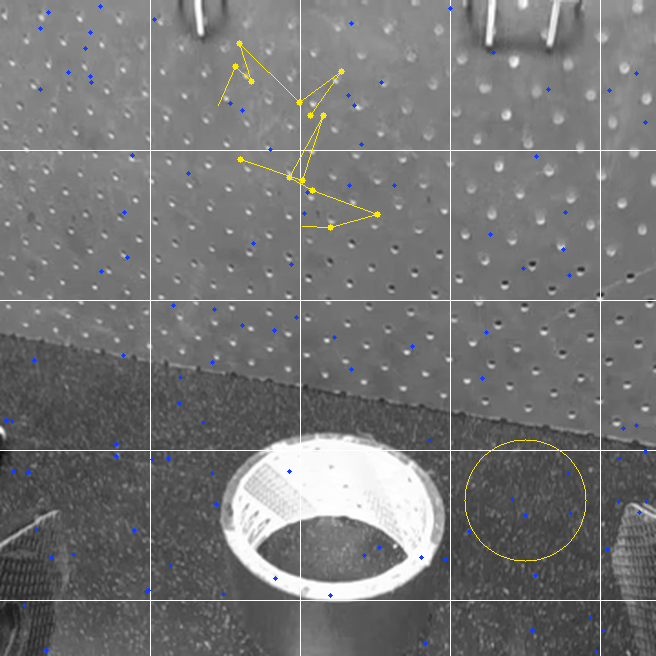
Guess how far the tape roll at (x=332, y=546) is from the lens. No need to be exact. The depth is 289 mm.
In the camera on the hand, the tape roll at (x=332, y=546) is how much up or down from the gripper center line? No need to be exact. It's 153 mm down.
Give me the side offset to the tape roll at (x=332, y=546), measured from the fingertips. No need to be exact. From here, 8 mm to the left.
